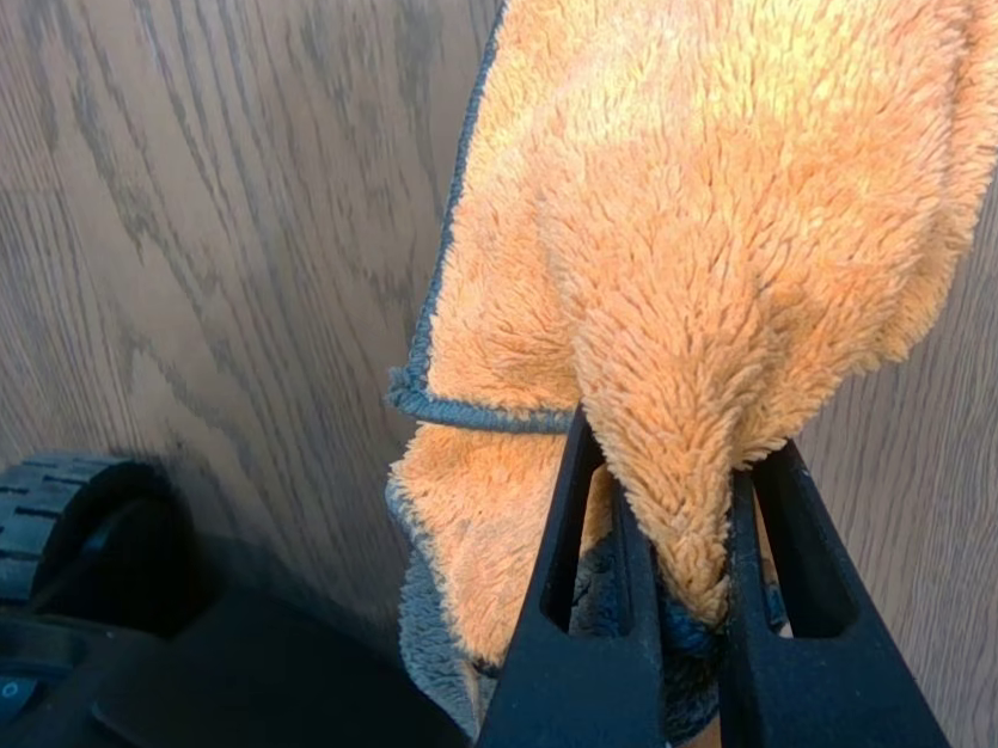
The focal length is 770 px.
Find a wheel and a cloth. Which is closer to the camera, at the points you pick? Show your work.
Wheel: pixel (47, 503), depth: about 42.2 cm
Cloth: pixel (806, 198), depth: about 9.3 cm
Compare the depths: 9.3 < 42.2
Answer: cloth
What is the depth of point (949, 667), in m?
0.519
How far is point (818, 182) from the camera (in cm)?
9.3
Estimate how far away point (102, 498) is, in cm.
45.1
